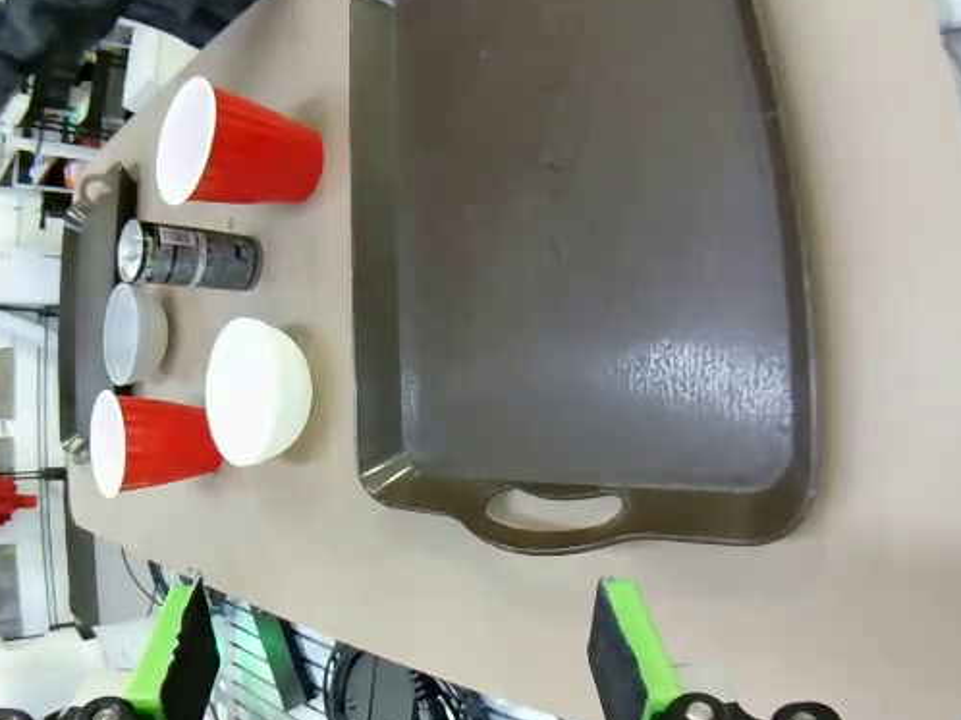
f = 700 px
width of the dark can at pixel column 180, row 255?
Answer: 4.7 centimeters.
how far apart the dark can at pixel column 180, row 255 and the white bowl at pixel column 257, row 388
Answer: 13.3 centimeters.
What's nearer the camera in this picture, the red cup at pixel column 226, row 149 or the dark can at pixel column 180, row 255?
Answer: The red cup.
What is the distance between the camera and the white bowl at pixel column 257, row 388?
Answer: 52.3 centimeters.
